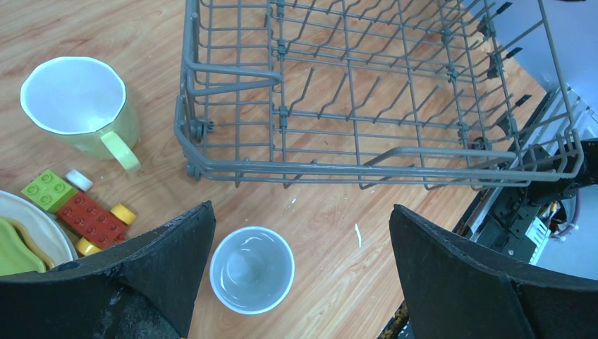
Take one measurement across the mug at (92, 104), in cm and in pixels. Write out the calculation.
True size: about 8.4 cm
Edges: (71, 145), (112, 68)
Size in pixels = sqrt((112 - 71)^2 + (145 - 68)^2) = 87 px
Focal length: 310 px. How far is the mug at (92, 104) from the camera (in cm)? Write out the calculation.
Depth = focal length * true size / size in pixels = 310 * 8.4 / 87 = 29.9 cm
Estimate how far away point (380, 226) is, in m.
0.454
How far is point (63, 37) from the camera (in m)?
0.402
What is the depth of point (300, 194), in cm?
43.4
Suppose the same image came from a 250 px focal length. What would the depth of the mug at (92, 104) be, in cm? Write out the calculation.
Depth = focal length * true size / size in pixels = 250 * 8.4 / 87 = 24.1 cm
